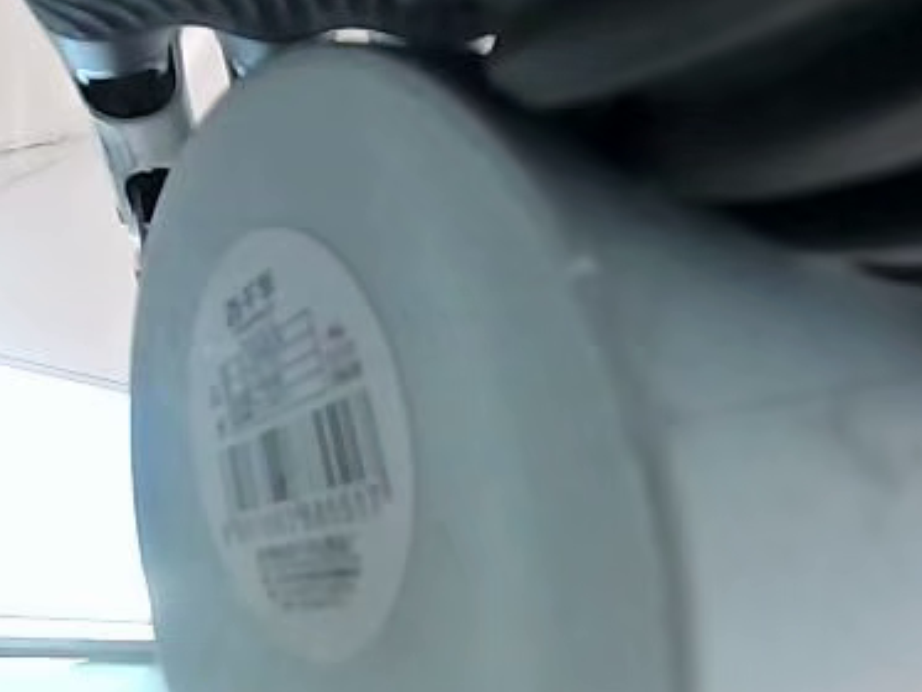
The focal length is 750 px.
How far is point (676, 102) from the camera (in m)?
0.061
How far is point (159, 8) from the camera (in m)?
0.088
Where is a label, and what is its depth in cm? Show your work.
Location: (297, 399)
Edge pixels: (264, 230), (339, 658)
Apparent span = √((339 − 264)² + (658 − 230)²) = 435 px
Physical span ≈ 4.5 cm
Distance = focal length × physical span / apparent span = 750 × 4.5 / 435 = 7.8 cm
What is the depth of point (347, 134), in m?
0.072
